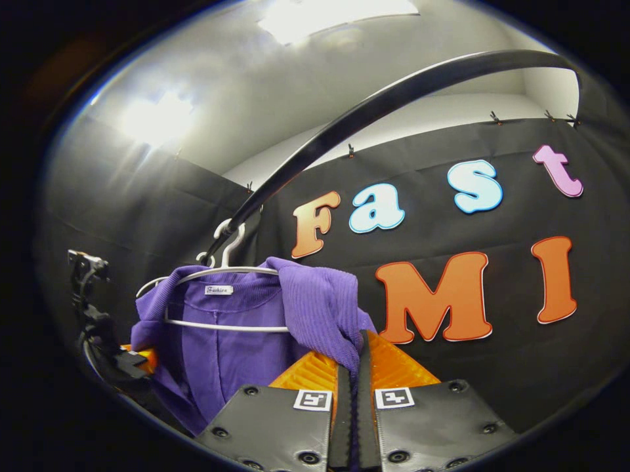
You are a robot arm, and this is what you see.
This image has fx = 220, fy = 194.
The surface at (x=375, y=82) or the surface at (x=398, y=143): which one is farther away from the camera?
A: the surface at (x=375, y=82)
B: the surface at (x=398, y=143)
A
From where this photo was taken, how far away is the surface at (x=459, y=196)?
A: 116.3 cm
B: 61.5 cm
B
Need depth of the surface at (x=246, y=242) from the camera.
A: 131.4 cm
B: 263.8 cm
A
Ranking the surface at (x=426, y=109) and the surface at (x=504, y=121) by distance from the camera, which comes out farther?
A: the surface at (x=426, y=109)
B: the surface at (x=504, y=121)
A
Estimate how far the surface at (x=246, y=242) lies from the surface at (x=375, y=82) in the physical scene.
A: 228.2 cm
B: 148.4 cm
A
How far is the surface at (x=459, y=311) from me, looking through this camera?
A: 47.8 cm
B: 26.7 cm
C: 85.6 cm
A
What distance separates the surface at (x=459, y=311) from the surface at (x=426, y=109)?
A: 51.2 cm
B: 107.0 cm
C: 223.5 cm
C
